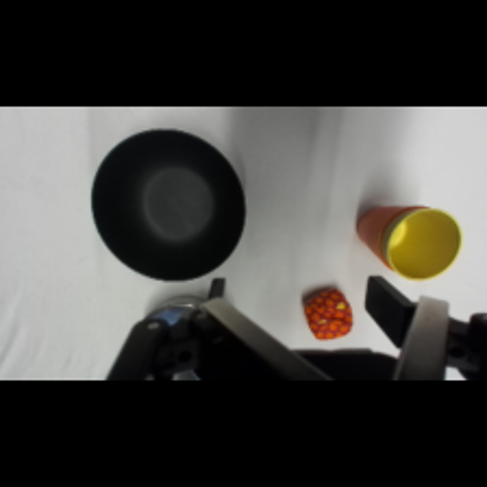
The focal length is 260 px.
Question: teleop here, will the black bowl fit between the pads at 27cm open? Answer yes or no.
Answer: yes

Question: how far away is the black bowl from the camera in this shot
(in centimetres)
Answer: around 35.9cm

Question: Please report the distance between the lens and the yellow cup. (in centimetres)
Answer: around 32.5cm

